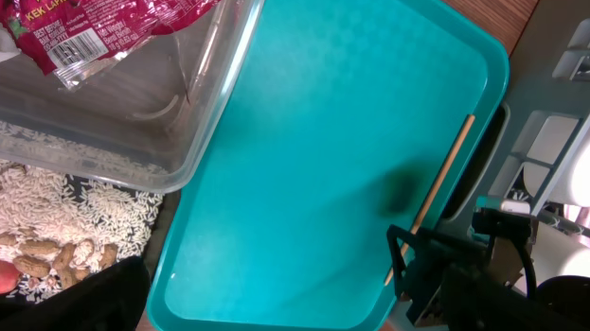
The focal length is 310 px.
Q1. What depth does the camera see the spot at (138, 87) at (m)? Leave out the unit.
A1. 0.249

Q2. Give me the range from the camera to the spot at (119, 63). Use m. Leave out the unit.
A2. 0.239

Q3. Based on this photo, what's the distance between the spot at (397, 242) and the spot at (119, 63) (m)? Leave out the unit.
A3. 0.314

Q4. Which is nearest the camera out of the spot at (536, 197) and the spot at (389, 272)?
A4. spot at (536, 197)

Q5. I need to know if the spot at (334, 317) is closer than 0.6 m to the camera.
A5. yep

